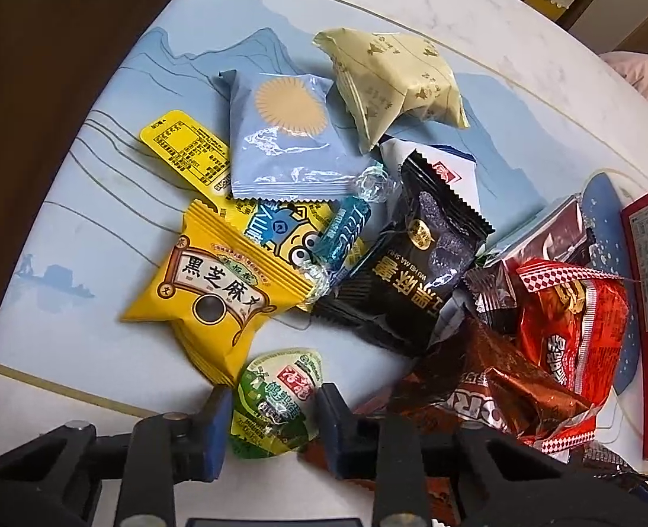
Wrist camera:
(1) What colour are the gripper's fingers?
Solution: Mostly black
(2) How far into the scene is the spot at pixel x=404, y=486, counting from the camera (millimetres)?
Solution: 72
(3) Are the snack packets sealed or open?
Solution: They look sealed
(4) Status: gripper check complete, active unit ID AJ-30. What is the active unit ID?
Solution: The active unit ID is AJ-30.
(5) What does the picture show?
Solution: A gripper is reaching towards an assortment of small wrapped snacks and sweets on a table with a blue landscape design.
